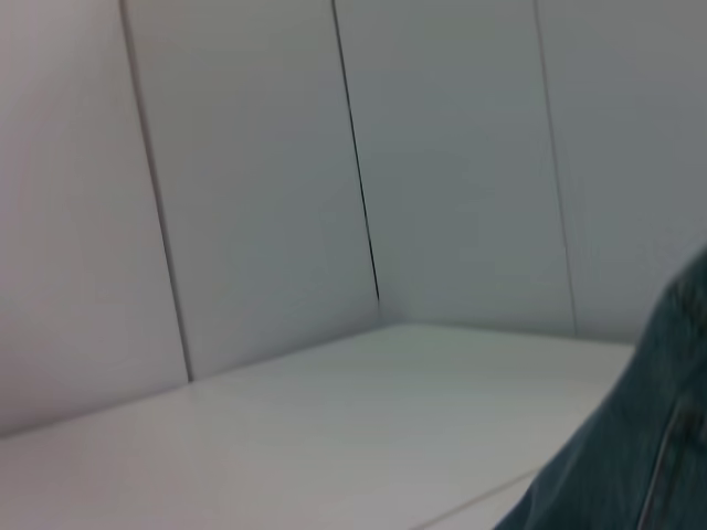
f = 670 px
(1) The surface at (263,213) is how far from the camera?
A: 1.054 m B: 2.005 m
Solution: A
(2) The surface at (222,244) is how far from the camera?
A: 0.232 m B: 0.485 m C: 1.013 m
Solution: C
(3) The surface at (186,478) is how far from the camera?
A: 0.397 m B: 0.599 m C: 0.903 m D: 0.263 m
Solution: B
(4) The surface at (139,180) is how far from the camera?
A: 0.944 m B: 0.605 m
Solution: A
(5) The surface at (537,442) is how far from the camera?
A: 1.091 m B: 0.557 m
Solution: B
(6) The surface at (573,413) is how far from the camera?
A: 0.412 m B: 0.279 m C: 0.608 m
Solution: C
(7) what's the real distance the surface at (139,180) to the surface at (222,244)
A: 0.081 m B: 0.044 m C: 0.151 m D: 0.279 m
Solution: C
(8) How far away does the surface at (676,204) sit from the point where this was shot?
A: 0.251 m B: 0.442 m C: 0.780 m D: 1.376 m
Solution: C
